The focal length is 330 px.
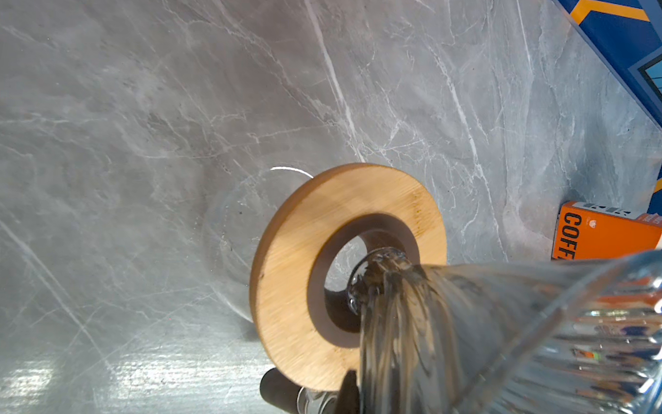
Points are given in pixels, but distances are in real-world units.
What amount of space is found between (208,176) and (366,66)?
0.471ft

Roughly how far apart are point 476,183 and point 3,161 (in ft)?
1.195

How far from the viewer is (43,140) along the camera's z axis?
0.627ft

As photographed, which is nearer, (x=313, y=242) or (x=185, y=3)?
(x=313, y=242)

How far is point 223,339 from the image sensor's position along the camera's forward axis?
0.256 metres

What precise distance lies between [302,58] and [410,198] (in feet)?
0.469

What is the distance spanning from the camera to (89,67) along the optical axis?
19.2cm

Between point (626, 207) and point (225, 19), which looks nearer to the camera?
point (225, 19)

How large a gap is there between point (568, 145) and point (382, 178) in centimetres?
41.9

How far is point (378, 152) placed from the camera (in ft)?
0.929

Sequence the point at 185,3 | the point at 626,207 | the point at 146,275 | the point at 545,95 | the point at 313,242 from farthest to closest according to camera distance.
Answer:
the point at 626,207 > the point at 545,95 > the point at 146,275 > the point at 185,3 > the point at 313,242

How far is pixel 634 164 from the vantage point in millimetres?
528

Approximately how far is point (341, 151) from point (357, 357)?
6.15 inches

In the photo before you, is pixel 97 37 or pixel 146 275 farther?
pixel 146 275

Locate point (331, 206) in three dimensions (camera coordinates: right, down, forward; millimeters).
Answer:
(1, 0, 133)

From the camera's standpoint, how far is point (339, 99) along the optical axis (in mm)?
257

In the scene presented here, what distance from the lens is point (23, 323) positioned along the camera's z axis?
204 mm

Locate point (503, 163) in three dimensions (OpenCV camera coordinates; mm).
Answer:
(203, -48, 361)

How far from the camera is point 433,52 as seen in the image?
0.944 feet

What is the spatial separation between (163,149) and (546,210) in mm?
453

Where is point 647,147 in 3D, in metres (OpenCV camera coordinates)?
(0.590, -0.103, 0.541)

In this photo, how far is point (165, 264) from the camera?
0.229 meters

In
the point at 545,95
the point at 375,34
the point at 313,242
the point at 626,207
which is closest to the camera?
the point at 313,242
